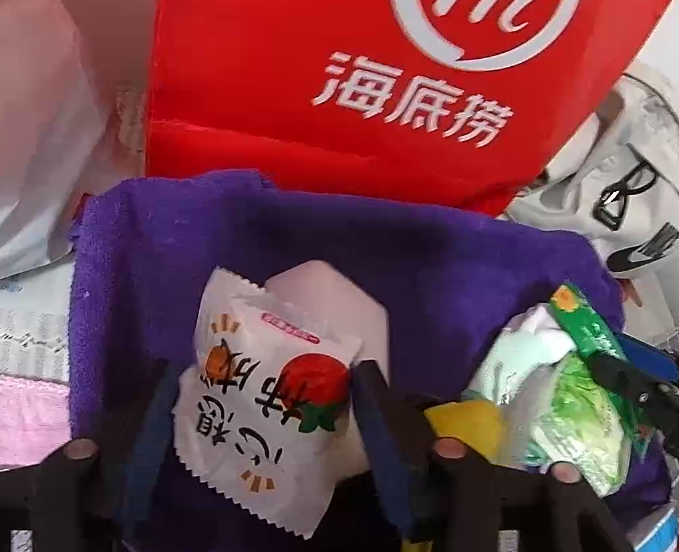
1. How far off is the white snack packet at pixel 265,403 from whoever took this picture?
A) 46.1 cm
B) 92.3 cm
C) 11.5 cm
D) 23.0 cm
C)
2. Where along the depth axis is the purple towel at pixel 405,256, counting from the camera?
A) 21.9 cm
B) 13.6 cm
A)
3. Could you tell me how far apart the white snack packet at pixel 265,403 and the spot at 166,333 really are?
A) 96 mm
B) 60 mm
B)
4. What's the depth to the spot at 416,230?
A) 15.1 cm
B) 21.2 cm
B)
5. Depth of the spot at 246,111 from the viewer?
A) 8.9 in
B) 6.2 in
B)
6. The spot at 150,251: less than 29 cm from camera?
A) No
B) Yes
B)
